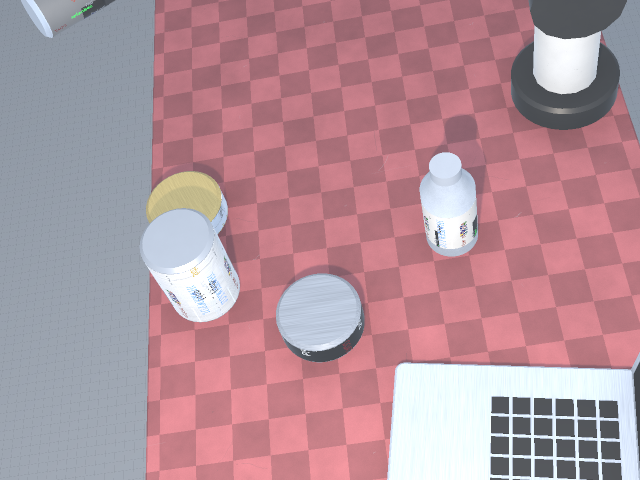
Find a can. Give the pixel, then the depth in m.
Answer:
(320, 317), 0.909 m

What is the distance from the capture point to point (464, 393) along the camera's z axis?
86.8 centimetres

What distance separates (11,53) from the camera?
214.7 cm

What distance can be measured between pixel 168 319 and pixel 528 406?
37.7cm

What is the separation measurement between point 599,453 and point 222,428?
1.145 feet

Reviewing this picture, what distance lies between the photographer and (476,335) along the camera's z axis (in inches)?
35.78

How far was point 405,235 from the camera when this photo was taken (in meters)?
0.98

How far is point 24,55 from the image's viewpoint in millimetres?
2136

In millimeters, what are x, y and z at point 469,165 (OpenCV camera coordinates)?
(162, -81, 1014)

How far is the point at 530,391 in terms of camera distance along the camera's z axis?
858 mm

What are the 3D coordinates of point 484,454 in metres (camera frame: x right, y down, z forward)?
(0.147, 0.191, 0.835)

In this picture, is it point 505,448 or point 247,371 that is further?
point 247,371

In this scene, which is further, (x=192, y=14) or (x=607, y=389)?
(x=192, y=14)

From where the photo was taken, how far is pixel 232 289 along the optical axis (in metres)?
0.96

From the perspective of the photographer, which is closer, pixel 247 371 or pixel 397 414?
pixel 397 414

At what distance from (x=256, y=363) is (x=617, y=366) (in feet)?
1.13

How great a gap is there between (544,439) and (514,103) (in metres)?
0.39

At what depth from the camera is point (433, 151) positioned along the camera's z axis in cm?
103.2
